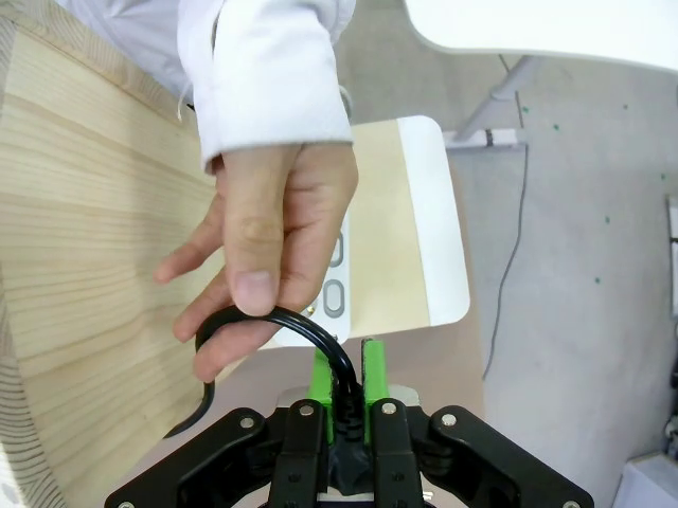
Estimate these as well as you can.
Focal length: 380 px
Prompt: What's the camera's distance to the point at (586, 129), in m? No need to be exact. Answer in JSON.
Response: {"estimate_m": 1.25}

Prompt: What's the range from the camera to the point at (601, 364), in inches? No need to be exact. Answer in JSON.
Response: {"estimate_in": 49}

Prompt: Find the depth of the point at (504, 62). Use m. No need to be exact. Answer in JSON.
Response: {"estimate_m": 1.25}

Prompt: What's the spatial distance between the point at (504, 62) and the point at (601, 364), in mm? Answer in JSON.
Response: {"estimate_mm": 1251}

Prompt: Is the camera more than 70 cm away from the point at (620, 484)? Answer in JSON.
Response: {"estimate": true}

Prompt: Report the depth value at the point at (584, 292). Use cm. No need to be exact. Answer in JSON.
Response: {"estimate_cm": 126}

